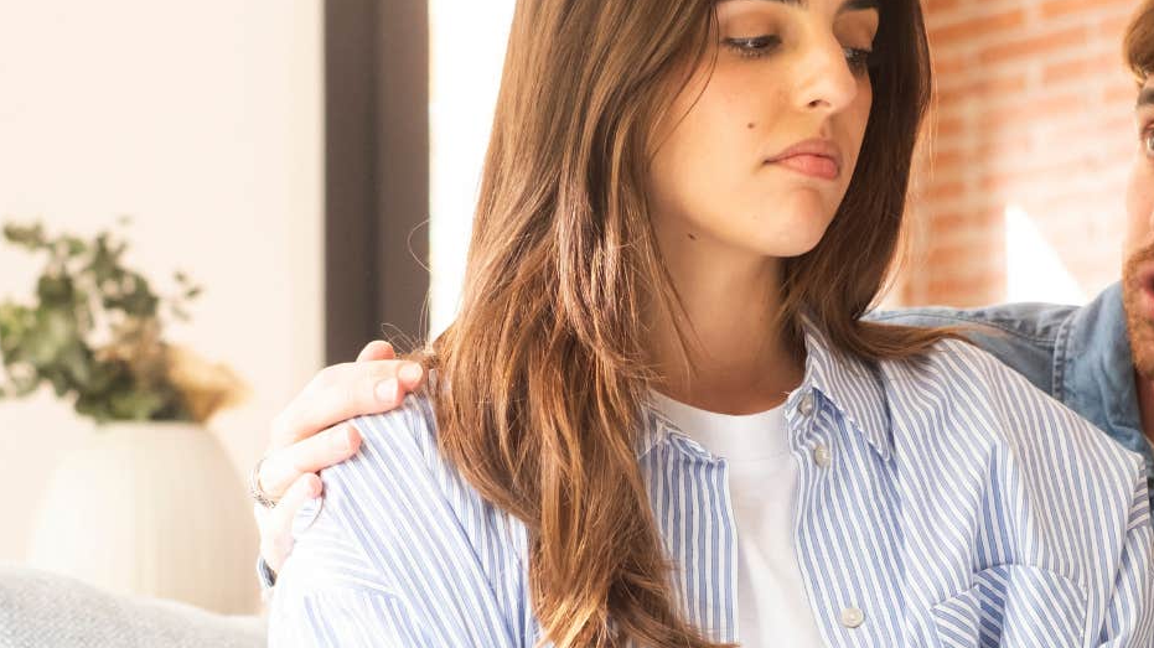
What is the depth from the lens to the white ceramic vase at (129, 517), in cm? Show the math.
Edge pixels: (30, 530), (255, 529)
Physical span across the view ≈ 25.7 cm
Apparent span = √((255 − 30)² + (530 − 529)²) = 225 px
Focal length ≈ 2130 px
Distance = focal length × physical span / apparent span = 2130 × 25.7 / 225 = 243.3 cm
